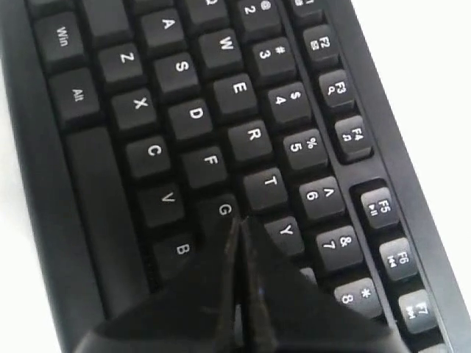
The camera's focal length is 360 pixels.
### Robot self-check: advance 7 centimeters in gripper direction; still short of the keyboard @ (169, 117)?
no

### In the tool frame, what is the left/right and up/down move toward the keyboard @ (169, 117), in centimeters?
2.6 centimeters left and 4.1 centimeters up, roughly.

